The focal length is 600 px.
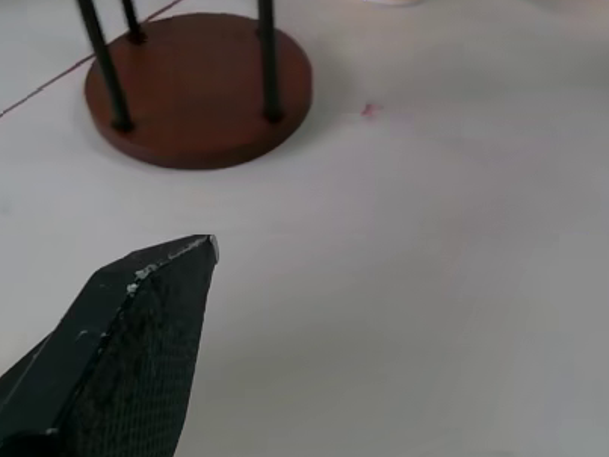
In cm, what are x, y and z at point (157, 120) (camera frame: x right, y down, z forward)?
(-6.3, -4.7, 26.6)

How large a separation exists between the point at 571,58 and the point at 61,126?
259 mm

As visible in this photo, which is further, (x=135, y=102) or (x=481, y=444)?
(x=135, y=102)

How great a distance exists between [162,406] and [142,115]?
0.681ft

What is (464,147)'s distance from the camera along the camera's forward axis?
0.265 meters

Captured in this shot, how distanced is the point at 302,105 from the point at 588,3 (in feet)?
0.658

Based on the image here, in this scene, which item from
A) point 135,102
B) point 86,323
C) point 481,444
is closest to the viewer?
point 86,323

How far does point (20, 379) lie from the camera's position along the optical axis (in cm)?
6.6

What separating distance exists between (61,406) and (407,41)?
0.292m

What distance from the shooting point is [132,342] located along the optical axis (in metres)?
0.072

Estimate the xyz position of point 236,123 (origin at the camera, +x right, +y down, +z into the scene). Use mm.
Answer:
(-29, -46, 265)

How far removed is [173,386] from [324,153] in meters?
0.190

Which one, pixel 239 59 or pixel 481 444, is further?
pixel 239 59

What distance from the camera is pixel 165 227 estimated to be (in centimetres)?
24.1

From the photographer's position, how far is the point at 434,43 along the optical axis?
315 millimetres

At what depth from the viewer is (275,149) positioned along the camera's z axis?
26.6 centimetres

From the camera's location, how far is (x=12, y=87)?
287 millimetres

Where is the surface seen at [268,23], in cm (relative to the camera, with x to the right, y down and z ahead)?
(-1.4, -8.1, 23.7)

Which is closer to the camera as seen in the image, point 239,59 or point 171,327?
point 171,327

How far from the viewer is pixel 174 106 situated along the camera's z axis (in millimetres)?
271

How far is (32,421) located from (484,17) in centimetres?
33.0

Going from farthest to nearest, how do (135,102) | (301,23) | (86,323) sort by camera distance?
(301,23)
(135,102)
(86,323)

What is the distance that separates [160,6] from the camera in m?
0.328
